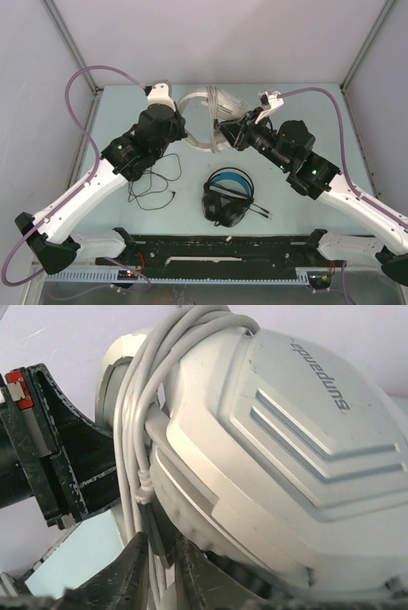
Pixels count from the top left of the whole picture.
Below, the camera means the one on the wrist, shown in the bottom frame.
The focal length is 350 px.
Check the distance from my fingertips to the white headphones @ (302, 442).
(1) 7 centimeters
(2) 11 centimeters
(1)

